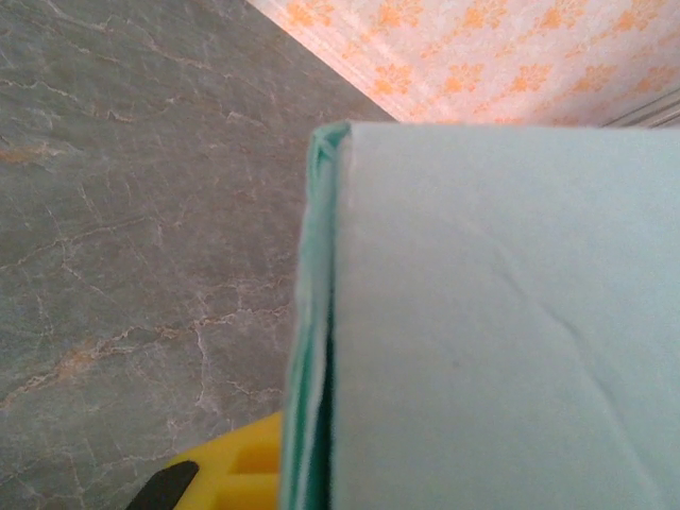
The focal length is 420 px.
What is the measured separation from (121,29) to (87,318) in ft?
0.626

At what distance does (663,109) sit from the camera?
23.84 inches

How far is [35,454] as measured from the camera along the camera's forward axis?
0.519ft

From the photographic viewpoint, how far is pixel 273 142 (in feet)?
1.124

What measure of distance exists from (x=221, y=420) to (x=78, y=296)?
0.094 metres

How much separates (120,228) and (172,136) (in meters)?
0.079

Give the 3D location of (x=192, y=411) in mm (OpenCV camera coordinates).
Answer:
(-72, 79, 210)

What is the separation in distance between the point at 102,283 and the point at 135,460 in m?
0.082

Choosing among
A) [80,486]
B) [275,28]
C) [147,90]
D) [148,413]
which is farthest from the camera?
[275,28]

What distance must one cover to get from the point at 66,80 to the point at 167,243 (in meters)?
0.102

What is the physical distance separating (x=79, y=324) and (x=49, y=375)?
0.024m

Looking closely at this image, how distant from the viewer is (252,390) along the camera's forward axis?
0.241 meters

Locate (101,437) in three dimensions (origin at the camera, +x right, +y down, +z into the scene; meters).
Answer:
(-0.099, 0.077, 0.176)

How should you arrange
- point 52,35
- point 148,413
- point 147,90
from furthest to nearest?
1. point 147,90
2. point 52,35
3. point 148,413

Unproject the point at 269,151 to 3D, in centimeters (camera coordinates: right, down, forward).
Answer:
(-5.3, -8.4, 33.5)

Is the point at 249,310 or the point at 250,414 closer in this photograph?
the point at 250,414

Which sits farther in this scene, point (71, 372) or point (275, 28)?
point (275, 28)

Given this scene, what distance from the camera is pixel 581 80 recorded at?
0.557 meters

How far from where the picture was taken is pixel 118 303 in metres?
0.202

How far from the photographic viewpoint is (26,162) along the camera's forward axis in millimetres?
193

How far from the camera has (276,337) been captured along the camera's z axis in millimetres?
270

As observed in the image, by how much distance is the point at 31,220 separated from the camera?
186 mm
